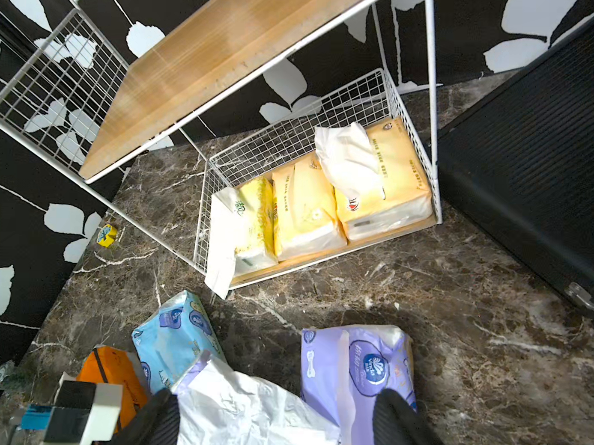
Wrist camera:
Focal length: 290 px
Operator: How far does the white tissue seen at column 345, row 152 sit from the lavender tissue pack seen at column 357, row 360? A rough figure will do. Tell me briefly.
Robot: 22 cm
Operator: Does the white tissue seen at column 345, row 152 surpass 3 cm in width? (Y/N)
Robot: Y
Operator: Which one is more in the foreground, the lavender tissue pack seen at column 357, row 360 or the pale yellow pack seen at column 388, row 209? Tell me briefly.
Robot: The lavender tissue pack, by the look of it.
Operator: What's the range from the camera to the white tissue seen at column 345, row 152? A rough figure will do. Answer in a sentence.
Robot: I'd estimate 35 cm.
